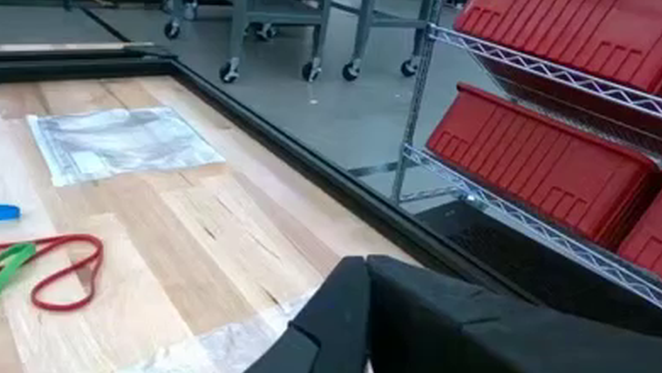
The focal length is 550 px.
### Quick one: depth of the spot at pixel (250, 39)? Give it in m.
4.28

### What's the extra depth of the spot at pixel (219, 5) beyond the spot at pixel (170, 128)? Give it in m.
4.70

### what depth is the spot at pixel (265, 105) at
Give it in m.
3.02

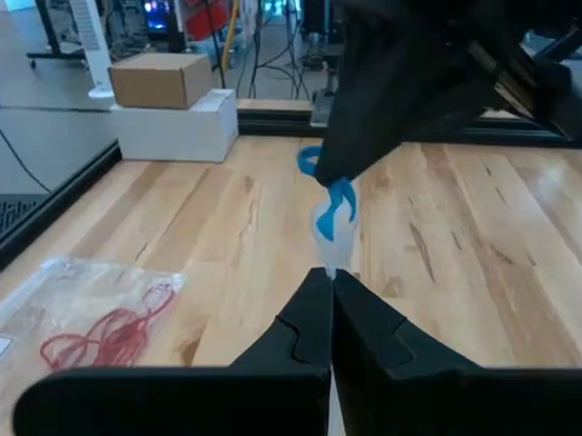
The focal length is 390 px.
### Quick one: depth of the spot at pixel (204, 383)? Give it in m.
0.03

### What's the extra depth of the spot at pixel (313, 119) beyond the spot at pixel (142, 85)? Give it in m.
0.14

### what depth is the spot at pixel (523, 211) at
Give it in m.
0.47

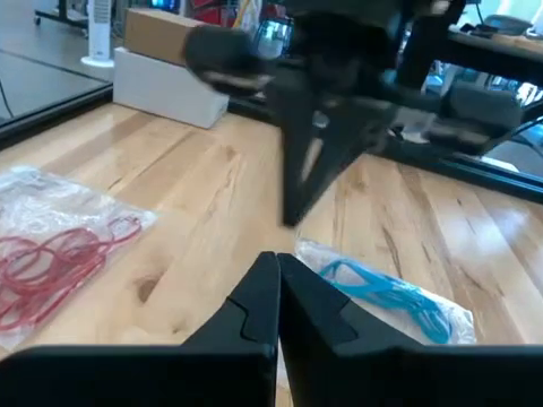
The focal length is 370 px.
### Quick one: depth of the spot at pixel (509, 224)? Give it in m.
0.53

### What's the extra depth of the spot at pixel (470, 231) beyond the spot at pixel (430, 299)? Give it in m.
0.15

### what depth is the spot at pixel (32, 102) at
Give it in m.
2.22

